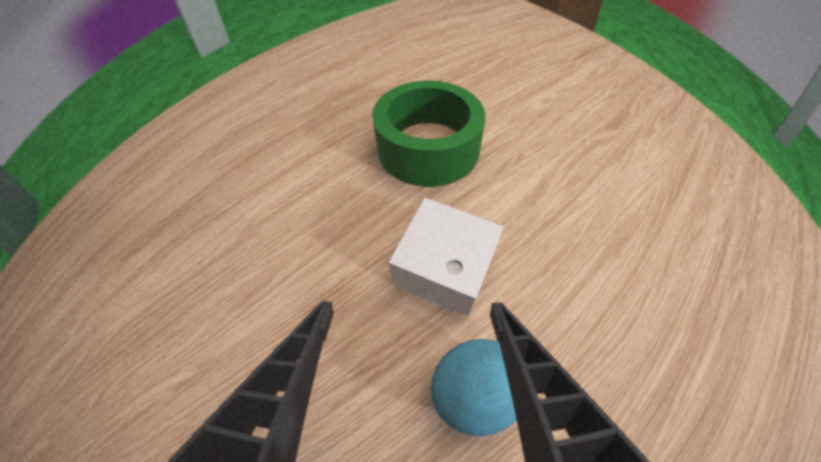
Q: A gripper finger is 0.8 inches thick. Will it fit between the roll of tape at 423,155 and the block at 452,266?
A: Yep
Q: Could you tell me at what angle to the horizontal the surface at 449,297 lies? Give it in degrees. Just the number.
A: 90
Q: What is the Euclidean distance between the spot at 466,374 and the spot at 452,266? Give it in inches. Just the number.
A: 3.1
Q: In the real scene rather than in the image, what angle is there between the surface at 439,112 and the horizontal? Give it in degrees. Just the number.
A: 90
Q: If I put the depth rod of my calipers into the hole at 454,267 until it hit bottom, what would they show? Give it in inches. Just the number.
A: 0.2
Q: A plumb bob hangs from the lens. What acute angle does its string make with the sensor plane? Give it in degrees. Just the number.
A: 59
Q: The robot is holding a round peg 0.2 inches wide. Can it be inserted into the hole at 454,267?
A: Yep
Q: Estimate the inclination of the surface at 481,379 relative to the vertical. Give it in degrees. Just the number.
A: 80
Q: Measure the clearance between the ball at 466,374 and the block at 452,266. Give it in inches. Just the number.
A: 1.0
